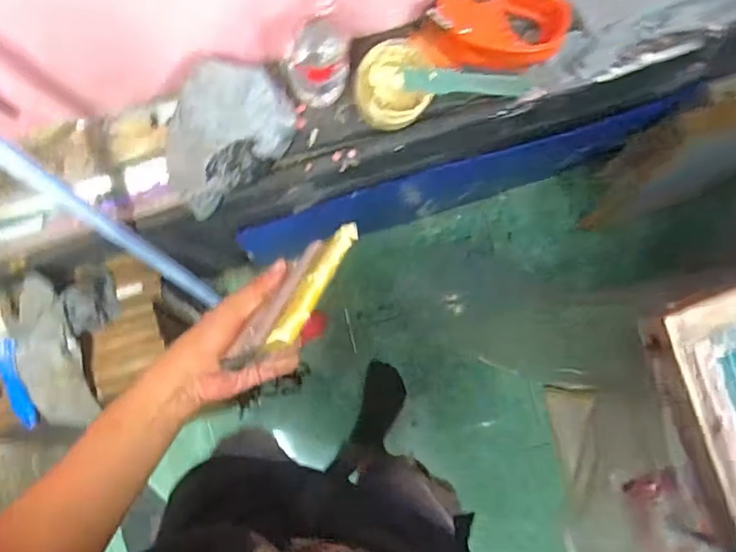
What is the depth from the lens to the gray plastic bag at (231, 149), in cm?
67.9
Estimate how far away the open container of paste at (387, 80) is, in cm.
69.3
